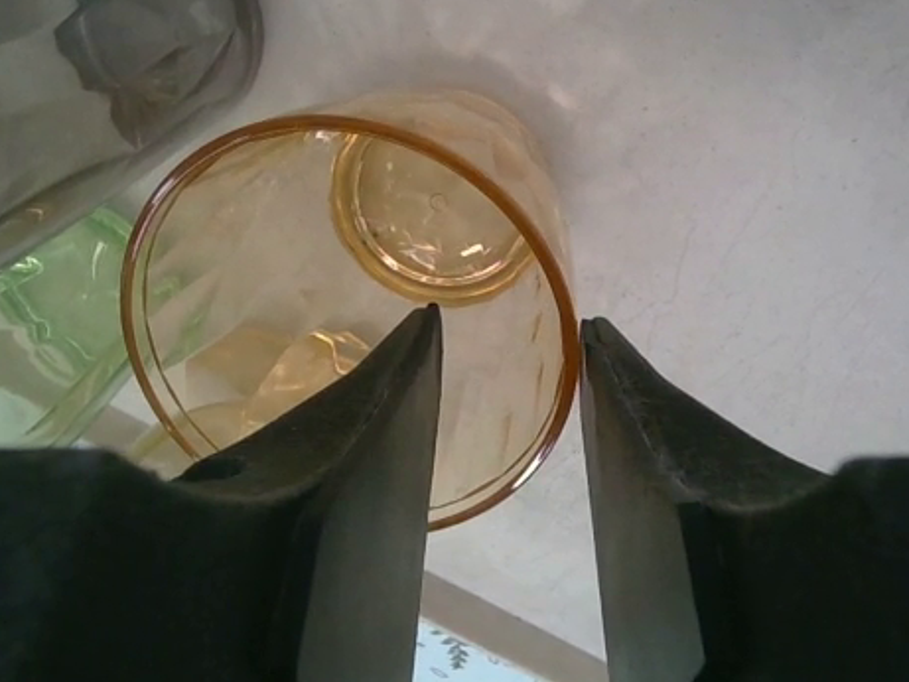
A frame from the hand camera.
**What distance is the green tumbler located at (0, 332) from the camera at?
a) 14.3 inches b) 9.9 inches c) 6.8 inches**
b

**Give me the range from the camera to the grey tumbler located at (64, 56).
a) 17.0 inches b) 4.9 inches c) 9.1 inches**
b

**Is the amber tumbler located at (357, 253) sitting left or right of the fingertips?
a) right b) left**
b

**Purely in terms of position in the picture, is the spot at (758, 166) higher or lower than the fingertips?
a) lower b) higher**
b

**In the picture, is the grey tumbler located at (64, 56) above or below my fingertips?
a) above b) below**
a

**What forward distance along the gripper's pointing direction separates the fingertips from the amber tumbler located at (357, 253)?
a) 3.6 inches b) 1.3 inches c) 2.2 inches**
c

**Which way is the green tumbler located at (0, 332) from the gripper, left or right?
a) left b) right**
a

